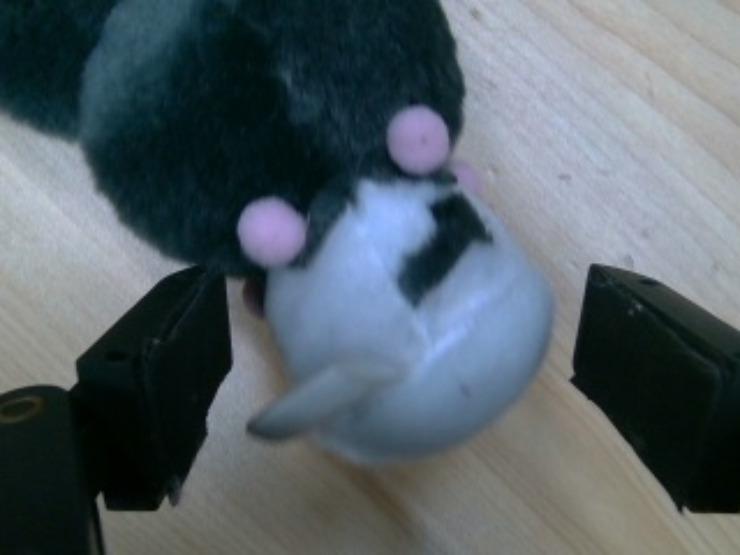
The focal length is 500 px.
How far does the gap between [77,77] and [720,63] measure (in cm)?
14.2

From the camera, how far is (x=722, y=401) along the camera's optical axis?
6.5 cm

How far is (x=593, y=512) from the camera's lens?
13.2cm

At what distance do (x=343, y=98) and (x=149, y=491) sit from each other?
0.064 metres

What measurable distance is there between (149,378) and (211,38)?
5.1 cm

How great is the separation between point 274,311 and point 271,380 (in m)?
0.046

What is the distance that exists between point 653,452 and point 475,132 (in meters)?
0.079

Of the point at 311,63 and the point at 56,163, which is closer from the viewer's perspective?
the point at 311,63

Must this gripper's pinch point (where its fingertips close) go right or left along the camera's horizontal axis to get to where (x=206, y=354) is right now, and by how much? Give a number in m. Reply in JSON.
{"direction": "left", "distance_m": 0.035}

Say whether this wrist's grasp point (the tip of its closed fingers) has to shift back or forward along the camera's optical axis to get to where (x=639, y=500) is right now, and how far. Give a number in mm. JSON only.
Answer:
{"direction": "forward", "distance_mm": 19}

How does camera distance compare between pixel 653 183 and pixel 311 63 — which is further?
pixel 653 183

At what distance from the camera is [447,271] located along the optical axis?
7.6 centimetres

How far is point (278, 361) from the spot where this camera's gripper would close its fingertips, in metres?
0.036

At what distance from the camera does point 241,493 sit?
128mm

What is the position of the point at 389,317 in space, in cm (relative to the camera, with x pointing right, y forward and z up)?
(0.3, 7.5, -0.6)

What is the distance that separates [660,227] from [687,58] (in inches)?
1.62

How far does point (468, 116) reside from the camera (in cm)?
12.2

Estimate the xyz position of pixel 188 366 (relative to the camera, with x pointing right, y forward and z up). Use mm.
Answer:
(-28, 77, -14)

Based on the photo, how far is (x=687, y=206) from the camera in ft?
0.412

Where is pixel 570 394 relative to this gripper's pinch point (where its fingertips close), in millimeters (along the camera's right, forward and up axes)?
(44, 16, -23)

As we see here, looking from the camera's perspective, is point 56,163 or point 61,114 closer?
point 61,114

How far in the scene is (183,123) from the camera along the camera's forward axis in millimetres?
80

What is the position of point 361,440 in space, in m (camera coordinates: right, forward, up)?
(-0.001, 0.080, -0.026)

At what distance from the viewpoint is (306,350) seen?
81mm

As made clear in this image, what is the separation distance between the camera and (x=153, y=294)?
0.083 meters
